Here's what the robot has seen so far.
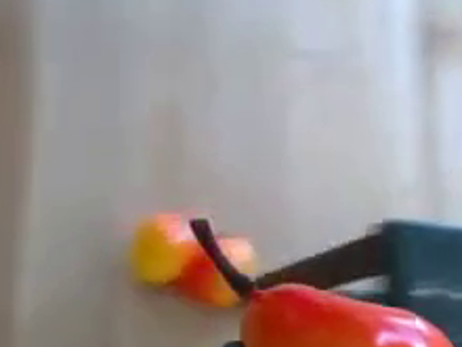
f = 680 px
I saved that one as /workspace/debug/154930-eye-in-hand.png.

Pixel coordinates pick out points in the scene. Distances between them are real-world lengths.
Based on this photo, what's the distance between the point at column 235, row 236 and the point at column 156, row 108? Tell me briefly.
approx 7.6 cm
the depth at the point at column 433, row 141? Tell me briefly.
Somewhere near 41.3 cm.
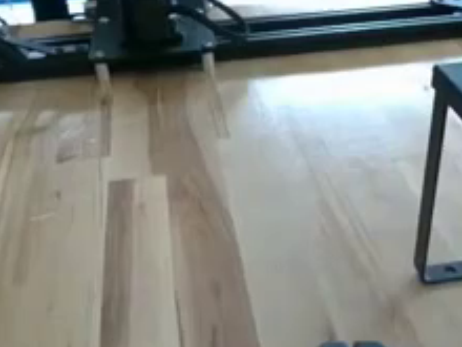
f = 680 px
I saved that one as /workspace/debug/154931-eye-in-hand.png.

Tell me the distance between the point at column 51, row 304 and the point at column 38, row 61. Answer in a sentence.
They're about 37.4 cm apart.
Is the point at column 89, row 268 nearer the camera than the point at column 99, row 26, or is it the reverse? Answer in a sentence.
The point at column 89, row 268 is closer.
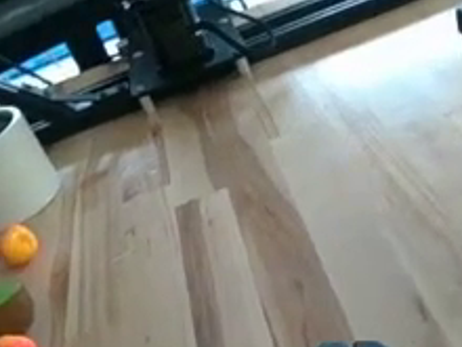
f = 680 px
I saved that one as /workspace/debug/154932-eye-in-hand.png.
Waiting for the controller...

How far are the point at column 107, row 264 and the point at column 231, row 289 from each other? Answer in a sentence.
My estimate is 12.0 cm.
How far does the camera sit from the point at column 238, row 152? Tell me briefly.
58.7 cm or so.
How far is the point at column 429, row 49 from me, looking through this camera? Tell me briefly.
62.2 cm.
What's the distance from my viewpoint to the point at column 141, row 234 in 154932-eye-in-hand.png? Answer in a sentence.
Its depth is about 53.0 cm.
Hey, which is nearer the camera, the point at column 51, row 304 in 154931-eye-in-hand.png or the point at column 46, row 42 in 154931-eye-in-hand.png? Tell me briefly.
Closer: the point at column 51, row 304 in 154931-eye-in-hand.png
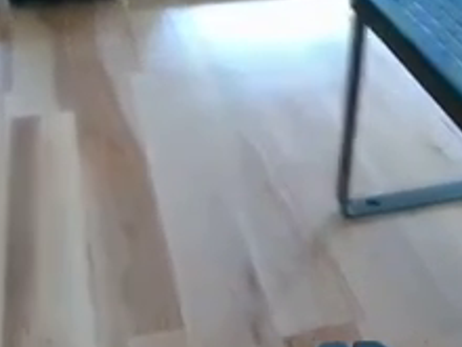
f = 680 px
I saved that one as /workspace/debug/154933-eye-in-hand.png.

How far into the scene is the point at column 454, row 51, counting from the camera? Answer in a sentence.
The point at column 454, row 51 sits about 26.8 cm away.
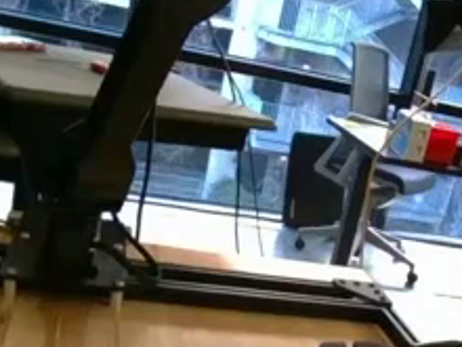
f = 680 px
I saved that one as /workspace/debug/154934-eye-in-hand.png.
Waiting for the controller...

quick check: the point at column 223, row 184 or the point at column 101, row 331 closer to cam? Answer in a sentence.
That would be the point at column 101, row 331.
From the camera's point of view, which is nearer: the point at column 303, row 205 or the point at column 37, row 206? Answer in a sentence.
The point at column 37, row 206 is closer.
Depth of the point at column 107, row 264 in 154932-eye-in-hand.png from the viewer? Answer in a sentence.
The camera is 51.3 cm from the point at column 107, row 264 in 154932-eye-in-hand.png.
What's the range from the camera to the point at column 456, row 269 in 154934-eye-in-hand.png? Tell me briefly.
368.3 cm or so.
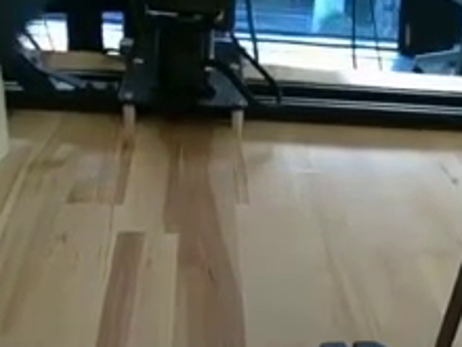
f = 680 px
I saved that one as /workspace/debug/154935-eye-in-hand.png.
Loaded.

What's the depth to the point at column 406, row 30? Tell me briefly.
Estimated at 344.7 cm.
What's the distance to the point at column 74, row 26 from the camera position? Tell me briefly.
About 101.5 cm.
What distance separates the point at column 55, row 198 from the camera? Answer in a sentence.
It's 55.1 cm away.
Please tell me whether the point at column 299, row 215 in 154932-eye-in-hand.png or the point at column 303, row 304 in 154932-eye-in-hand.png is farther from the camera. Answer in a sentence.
The point at column 299, row 215 in 154932-eye-in-hand.png is the farther one.
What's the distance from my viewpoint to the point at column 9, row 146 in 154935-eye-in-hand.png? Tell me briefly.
Approximately 63.1 cm.
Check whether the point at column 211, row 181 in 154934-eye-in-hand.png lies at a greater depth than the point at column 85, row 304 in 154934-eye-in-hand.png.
yes
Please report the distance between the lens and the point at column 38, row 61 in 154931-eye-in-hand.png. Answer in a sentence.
The camera is 72.8 cm from the point at column 38, row 61 in 154931-eye-in-hand.png.
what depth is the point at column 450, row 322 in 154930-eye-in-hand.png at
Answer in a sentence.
Its depth is about 21.1 cm.
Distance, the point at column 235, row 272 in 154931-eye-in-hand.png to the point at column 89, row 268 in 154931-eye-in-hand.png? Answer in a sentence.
The distance is about 9.6 cm.
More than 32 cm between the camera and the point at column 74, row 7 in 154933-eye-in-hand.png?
yes
